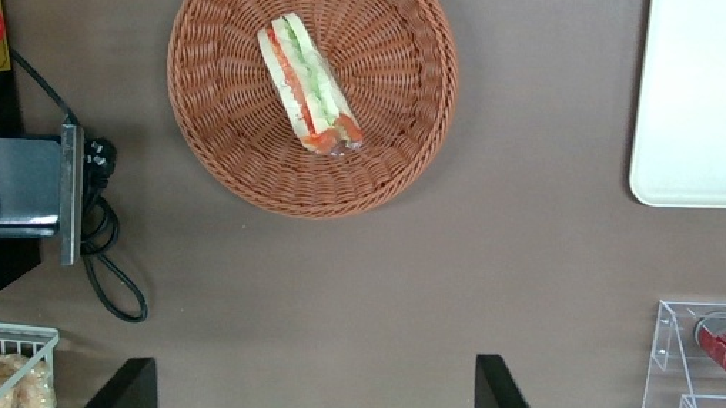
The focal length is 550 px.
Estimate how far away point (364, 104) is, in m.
0.60
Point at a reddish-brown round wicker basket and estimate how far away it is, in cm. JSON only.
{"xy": [405, 143], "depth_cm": 59.3}
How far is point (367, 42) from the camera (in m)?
0.58
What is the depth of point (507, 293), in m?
0.67
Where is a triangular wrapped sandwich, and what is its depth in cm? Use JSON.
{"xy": [308, 82], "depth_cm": 51.1}
